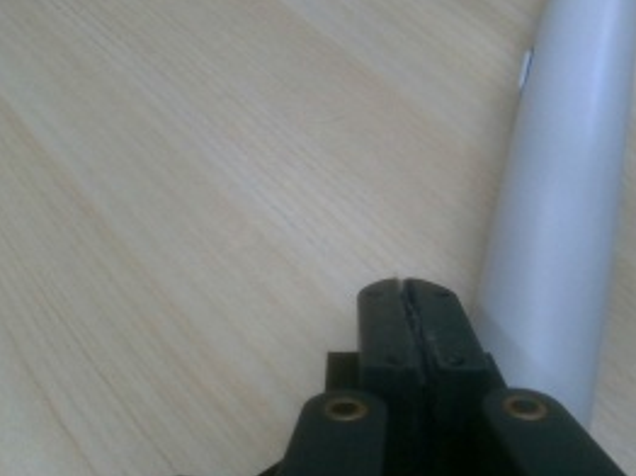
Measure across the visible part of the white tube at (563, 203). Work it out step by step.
True size ~ 2.6 cm
Opposite edges: (500, 195), (615, 210)
Size in pixels = sqrt((615 - 500)**2 + (210 - 195)**2) = 116 px
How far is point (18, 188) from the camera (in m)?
0.14
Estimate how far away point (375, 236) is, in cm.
13.1
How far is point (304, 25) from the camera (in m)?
0.16
